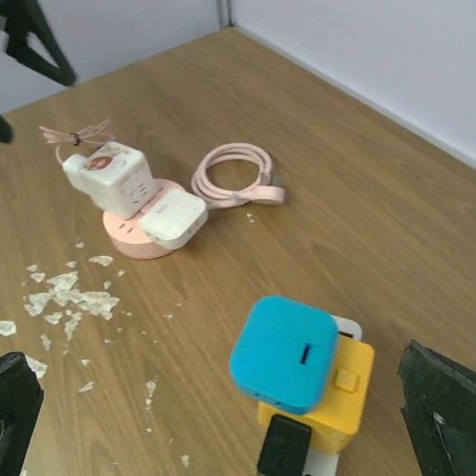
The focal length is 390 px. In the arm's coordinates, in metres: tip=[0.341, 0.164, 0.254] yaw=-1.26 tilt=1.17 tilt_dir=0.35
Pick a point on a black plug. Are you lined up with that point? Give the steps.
Black plug: pixel (284, 446)
Going straight down, the gripper lands: below the picture
Error right in the picture ≈ 0.022 m
Error up in the picture ≈ 0.017 m
Picture right, in the arm's axes = (cos(yaw), sin(yaw)) = (cos(-1.26), sin(-1.26)) = (0.306, -0.952)
Picture up, in the arm's axes = (-sin(yaw), cos(yaw)) = (0.952, 0.306)
Move = error right × picture right + error up × picture up = 0.022 × (0.306, -0.952) + 0.017 × (0.952, 0.306) = (0.023, -0.016) m
New position = tip + move = (0.341, 0.164) + (0.023, -0.016) = (0.364, 0.148) m
Length of the move = √(0.023² + (-0.016)²) = 0.028 m
Lined up (within 0.02 m)? 0.028 ≥ 0.02, so no
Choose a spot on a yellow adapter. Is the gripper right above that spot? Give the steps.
Yellow adapter: pixel (340, 392)
Going straight down, the gripper lands: below the picture
Error right in the picture ≈ 0.058 m
Error up in the picture ≈ 0.043 m
Picture right, in the arm's axes = (cos(yaw), sin(yaw)) = (cos(-1.26), sin(-1.26)) = (0.306, -0.952)
Picture up, in the arm's axes = (-sin(yaw), cos(yaw)) = (0.952, 0.306)
Move = error right × picture right + error up × picture up = 0.058 × (0.306, -0.952) + 0.043 × (0.952, 0.306) = (0.059, -0.042) m
New position = tip + move = (0.341, 0.164) + (0.059, -0.042) = (0.400, 0.122) m
Length of the move = √(0.059² + (-0.042)²) = 0.072 m
Lined up (within 0.02 m)? 0.072 ≥ 0.02, so no
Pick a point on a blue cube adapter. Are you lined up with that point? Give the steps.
Blue cube adapter: pixel (284, 352)
Going straight down, the gripper lands: below the picture
Error right in the picture ≈ 0.026 m
Error up in the picture ≈ 0.062 m
Picture right, in the arm's axes = (cos(yaw), sin(yaw)) = (cos(-1.26), sin(-1.26)) = (0.306, -0.952)
Picture up, in the arm's axes = (-sin(yaw), cos(yaw)) = (0.952, 0.306)
Move = error right × picture right + error up × picture up = 0.026 × (0.306, -0.952) + 0.062 × (0.952, 0.306) = (0.067, -0.006) m
New position = tip + move = (0.341, 0.164) + (0.067, -0.006) = (0.408, 0.158) m
Length of the move = √(0.067² + (-0.006)²) = 0.067 m
Lined up (within 0.02 m)? 0.067 ≥ 0.02, so no
